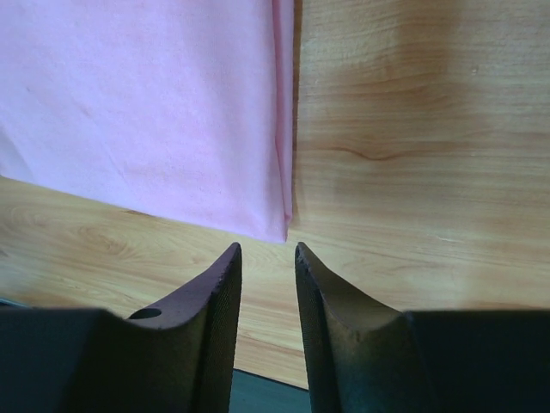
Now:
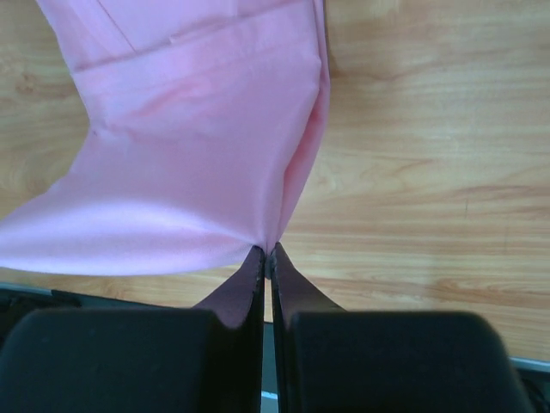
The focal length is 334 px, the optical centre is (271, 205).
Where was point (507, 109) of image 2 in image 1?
out of view
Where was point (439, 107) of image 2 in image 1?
[458, 203]
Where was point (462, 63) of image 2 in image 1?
[503, 147]
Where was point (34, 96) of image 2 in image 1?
out of view
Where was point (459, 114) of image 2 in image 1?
[489, 216]
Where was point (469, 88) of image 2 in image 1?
[511, 184]
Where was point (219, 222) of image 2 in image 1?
moved
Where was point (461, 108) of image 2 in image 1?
[495, 210]
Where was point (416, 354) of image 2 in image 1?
on the gripper
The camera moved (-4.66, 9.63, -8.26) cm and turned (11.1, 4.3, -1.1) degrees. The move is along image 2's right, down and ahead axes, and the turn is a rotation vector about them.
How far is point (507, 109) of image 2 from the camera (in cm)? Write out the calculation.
Match in image 1: out of view, so can't triangulate
Depth by eye ≈ 21.6 cm
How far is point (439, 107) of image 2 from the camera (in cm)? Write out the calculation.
Match in image 1: (458, 203)
Lens distortion: small
Without the rotation = (458, 203) rotated by (-11.1, -4.3, 1.1) degrees = (429, 271)
Disparity in y = 271 − 107 = 164 px
Pixels from centre = 271 − 205 = 66 px
Depth = (focal length × move down − pixels from centre × move ahead) ÷ disparity = (334 × 9.63 − 66 × (-8.26)) ÷ 164 = (3216.42 − (-545.16)) ÷ 164 = 3761.58 ÷ 164 = 22.9 cm
